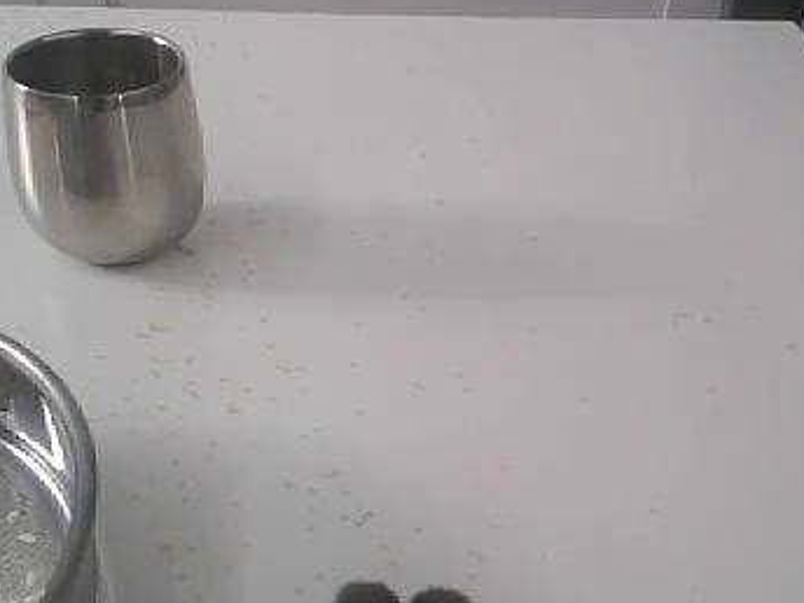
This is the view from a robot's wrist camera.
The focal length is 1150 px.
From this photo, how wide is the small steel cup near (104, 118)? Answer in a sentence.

Width-wise, the small steel cup near (104, 118) comes in at 0.074 metres.

